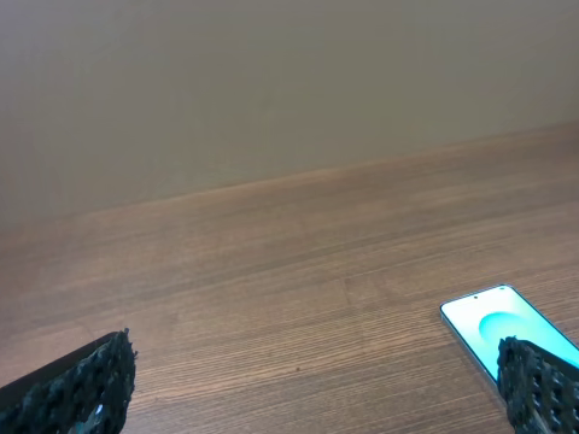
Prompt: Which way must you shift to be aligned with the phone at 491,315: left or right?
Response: right

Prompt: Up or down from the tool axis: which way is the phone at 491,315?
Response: down

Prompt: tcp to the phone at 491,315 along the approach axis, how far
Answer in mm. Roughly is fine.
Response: around 174mm

